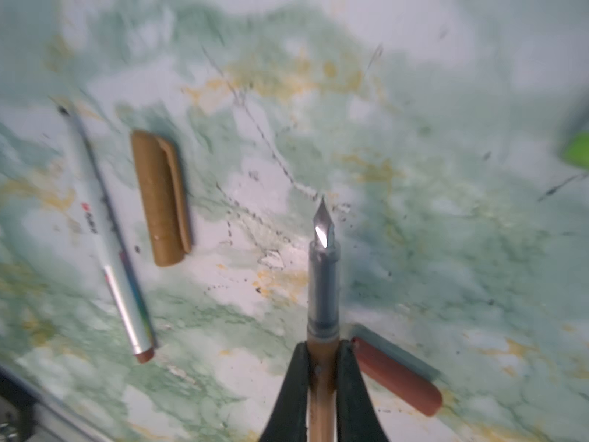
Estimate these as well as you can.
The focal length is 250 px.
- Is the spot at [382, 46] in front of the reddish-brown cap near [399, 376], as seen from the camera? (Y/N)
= Y
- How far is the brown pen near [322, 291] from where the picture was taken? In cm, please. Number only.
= 7.8
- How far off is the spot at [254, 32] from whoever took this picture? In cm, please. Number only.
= 9.2
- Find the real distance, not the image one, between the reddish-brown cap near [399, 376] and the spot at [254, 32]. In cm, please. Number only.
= 14.3
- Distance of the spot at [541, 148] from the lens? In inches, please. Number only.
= 2.8
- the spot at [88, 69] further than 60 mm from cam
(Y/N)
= Y
